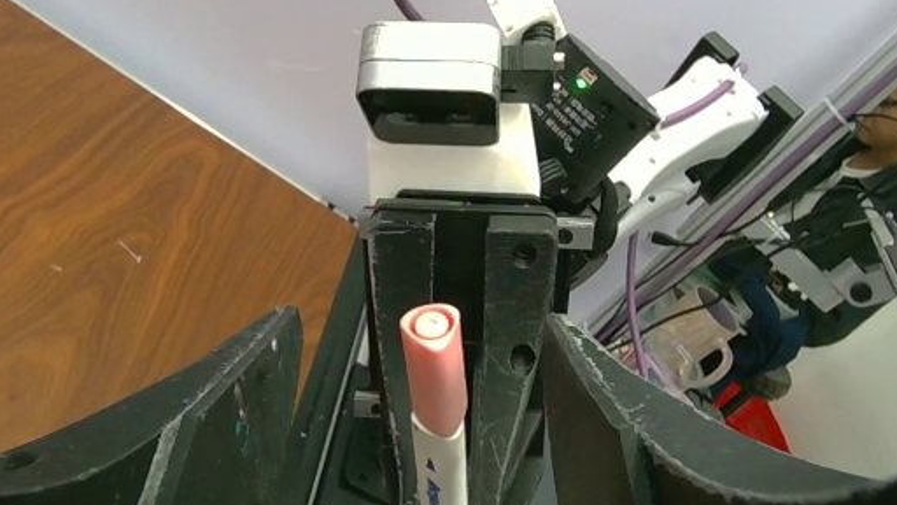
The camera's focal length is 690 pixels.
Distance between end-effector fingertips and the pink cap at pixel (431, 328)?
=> 0.3 inches.
